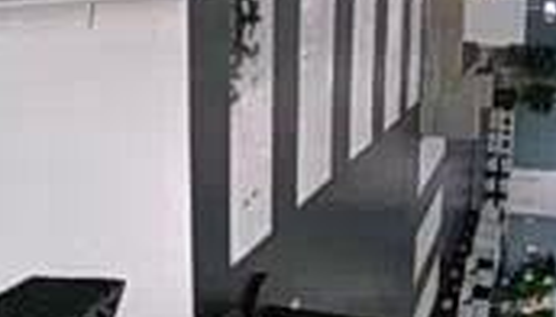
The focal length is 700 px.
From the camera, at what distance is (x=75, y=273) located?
1.744ft

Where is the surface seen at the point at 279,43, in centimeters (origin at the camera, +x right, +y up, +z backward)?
(1.5, 48.3, -293.2)

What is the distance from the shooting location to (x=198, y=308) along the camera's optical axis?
2484 millimetres

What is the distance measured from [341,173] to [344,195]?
0.170 m

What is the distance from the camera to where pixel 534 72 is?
40.702 ft

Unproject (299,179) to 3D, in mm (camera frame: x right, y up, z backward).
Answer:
(111, -95, -3351)

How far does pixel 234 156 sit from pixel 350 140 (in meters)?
1.672

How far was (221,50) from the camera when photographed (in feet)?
7.948

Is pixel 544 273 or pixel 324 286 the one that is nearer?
pixel 324 286

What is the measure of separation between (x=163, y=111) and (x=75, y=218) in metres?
0.133

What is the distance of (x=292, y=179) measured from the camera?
325.1cm

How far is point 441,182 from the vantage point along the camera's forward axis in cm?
839.6

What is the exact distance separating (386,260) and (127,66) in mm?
5173

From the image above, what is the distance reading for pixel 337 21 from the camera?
146.07 inches

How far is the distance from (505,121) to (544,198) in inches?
63.68

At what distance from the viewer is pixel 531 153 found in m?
12.686

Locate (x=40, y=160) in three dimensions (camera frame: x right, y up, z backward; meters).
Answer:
(-0.151, 0.000, -0.477)

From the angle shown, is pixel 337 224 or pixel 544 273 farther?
pixel 544 273

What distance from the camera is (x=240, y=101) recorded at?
2.621 metres

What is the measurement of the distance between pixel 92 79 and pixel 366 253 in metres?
4.472
